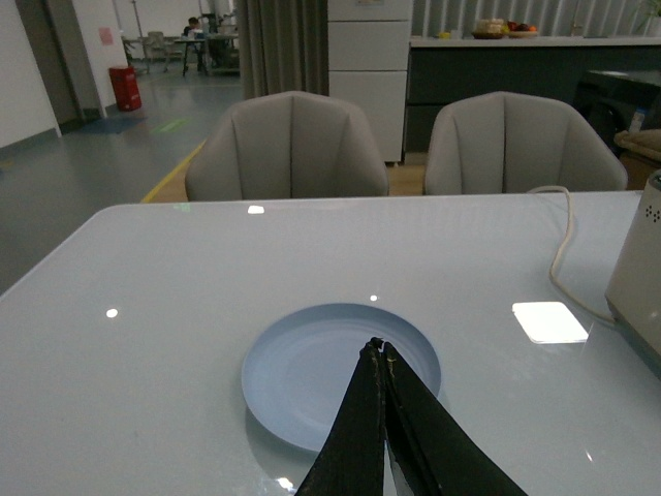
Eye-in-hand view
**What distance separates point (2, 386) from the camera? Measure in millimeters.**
The depth is 436 mm.

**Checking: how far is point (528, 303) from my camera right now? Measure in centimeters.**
The camera is 53.7 cm from point (528, 303).

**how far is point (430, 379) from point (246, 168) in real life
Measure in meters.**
0.748 m or so.

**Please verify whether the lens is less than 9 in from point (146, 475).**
No

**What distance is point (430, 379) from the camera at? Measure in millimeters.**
408 mm from the camera.

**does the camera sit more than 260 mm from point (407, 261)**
Yes

